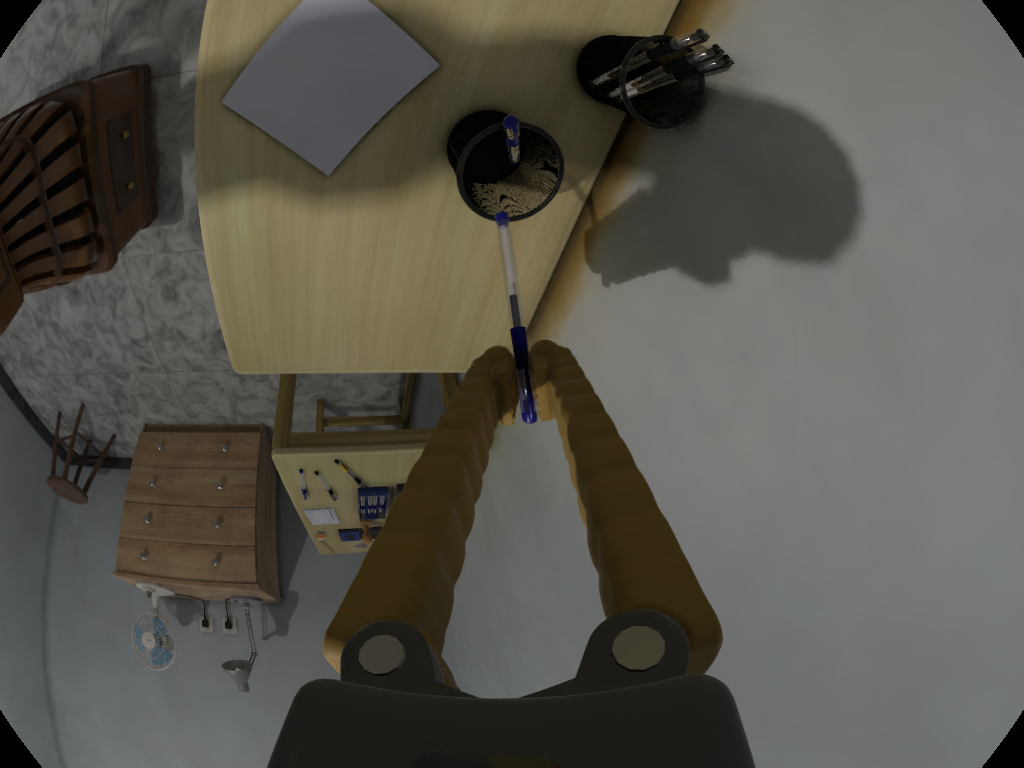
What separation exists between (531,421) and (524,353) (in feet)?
0.144

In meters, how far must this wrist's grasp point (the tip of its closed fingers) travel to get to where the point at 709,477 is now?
0.186

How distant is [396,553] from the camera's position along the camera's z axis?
82 mm

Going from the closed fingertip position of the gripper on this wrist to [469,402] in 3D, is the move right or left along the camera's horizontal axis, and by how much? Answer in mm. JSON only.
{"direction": "left", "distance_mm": 27}

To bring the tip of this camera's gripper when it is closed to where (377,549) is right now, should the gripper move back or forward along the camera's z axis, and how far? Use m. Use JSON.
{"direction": "back", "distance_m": 0.150}

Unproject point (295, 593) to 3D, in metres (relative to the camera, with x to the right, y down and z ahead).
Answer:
(-1.103, 1.067, 1.422)

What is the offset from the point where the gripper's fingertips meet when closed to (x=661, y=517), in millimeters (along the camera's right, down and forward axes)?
(29, 38, -152)

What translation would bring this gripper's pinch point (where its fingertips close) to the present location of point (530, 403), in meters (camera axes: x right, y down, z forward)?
(0.004, 0.017, -0.002)

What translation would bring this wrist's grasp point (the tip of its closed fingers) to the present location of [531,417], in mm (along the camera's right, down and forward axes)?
(5, 26, -2)

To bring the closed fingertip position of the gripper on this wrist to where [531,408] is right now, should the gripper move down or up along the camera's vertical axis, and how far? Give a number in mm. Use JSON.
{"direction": "down", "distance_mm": 21}

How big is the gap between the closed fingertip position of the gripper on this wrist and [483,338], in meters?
0.320

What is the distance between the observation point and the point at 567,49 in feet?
0.823

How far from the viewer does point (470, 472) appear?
0.435ft

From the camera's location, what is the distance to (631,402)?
367mm

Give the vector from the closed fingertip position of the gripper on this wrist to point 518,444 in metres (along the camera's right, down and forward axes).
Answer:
(0.003, 0.108, 0.382)

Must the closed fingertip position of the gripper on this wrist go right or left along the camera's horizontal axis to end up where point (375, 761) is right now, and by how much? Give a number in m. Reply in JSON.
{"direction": "left", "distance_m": 0.025}

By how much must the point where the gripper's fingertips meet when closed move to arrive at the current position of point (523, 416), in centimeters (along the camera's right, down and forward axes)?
(0.0, 2.6, 0.3)

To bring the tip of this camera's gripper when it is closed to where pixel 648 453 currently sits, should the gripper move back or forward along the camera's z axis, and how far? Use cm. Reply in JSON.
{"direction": "forward", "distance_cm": 11.0}
